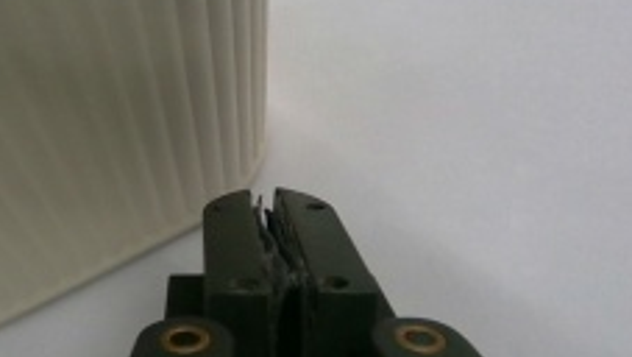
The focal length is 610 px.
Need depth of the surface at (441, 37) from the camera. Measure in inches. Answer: About 6.6 in.
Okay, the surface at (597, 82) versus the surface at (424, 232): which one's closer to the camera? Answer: The surface at (424, 232).
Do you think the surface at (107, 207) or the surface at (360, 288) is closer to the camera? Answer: The surface at (360, 288).
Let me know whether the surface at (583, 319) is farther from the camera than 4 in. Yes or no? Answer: Yes.
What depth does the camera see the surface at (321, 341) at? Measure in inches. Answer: About 3.0 in.
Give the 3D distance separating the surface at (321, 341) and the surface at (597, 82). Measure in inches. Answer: About 4.6 in.
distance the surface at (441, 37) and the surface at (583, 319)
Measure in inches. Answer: About 3.1 in.
